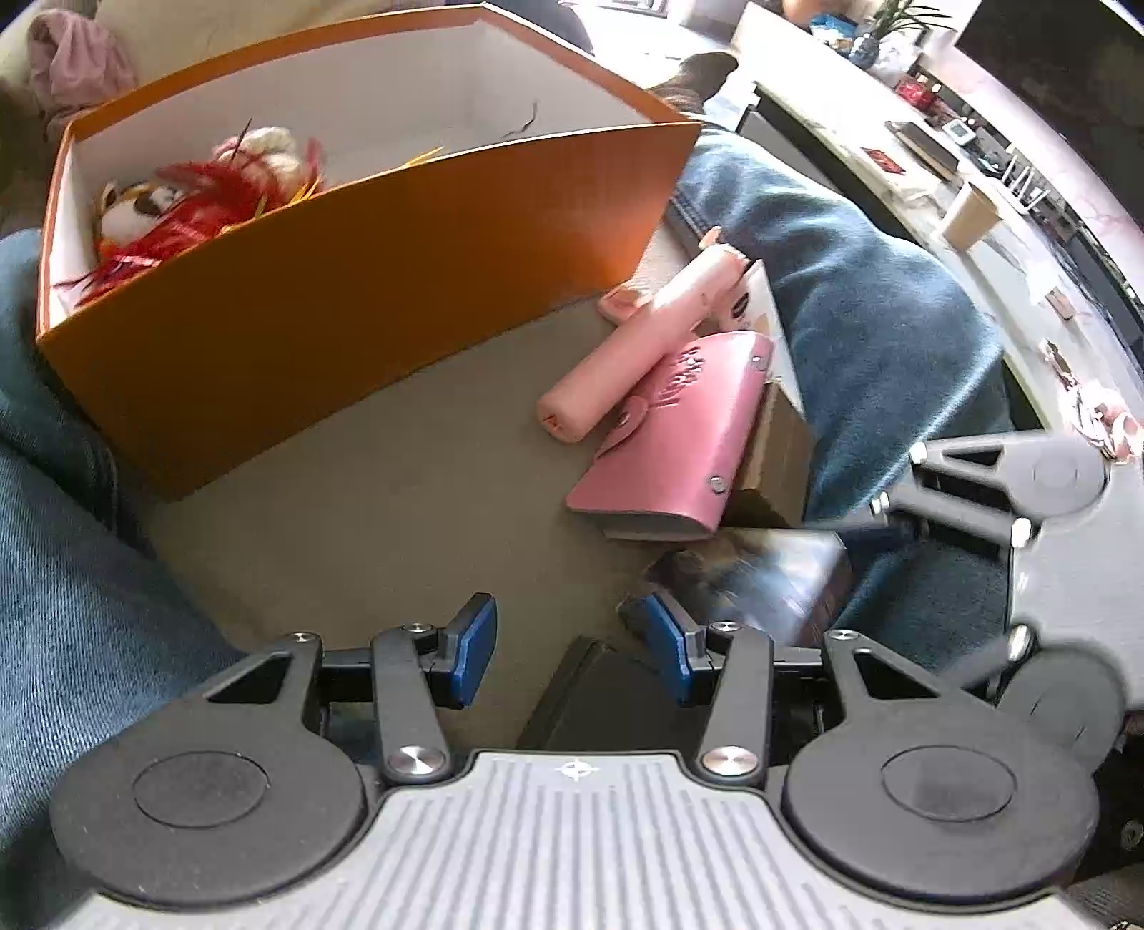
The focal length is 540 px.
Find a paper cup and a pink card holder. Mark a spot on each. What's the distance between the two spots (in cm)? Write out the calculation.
Paper cup: pixel (969, 212), depth ≈ 50.3 cm
Pink card holder: pixel (686, 437), depth ≈ 21.5 cm
Offset in the image plane ≈ 58.7 cm
Depth offset = 50.3 - 21.5 = 28.8 cm
Total distance = √(offset in the image plane² + depth offset²) = √(58.7² + 28.8²) = 65.4 cm
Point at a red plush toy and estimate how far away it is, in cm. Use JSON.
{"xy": [186, 208], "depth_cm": 17.4}
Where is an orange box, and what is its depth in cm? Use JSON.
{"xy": [357, 287], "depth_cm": 18.1}
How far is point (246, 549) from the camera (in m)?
0.20
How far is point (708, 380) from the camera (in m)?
0.23
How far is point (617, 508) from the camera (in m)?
0.22
